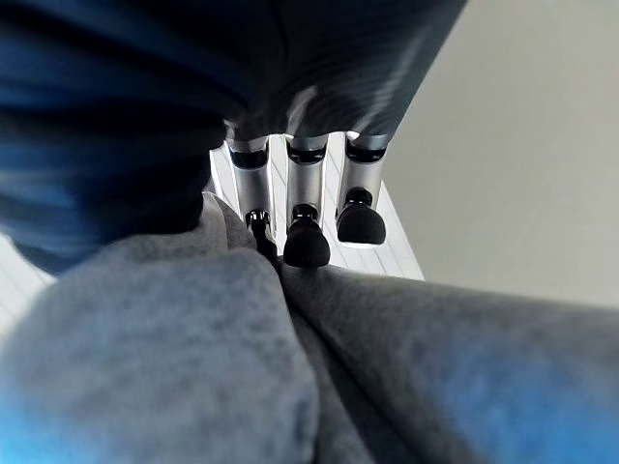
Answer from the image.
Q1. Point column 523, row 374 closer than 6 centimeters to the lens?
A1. Yes

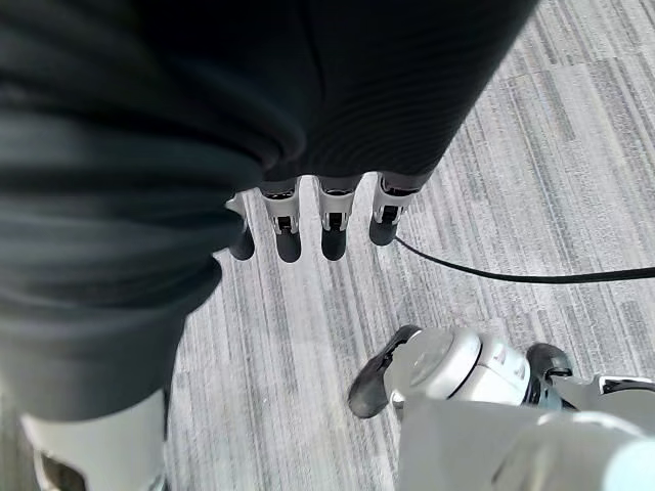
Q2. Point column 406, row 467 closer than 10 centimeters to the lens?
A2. No

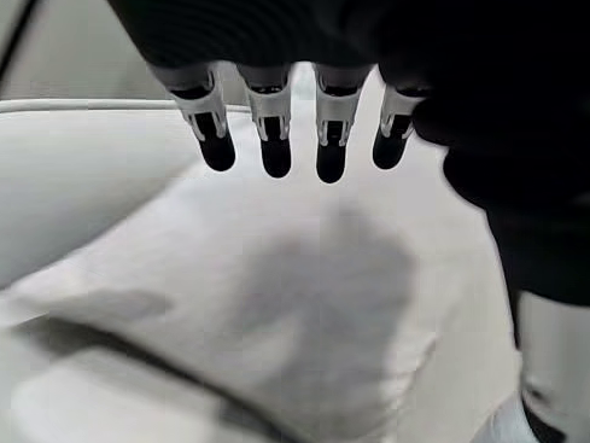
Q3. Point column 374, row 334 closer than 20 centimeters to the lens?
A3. No

